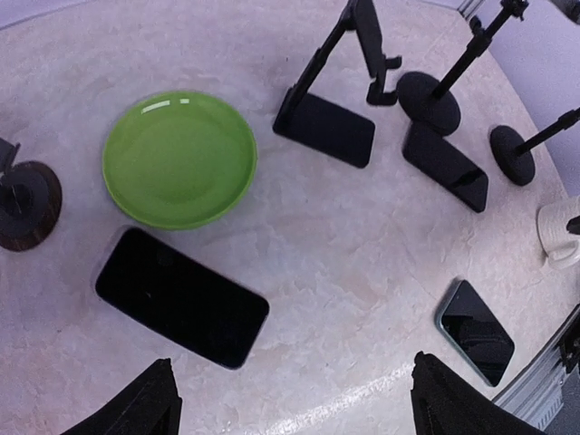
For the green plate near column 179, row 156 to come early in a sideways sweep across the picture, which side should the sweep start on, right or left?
left
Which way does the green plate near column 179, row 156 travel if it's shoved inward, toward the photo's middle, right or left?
right
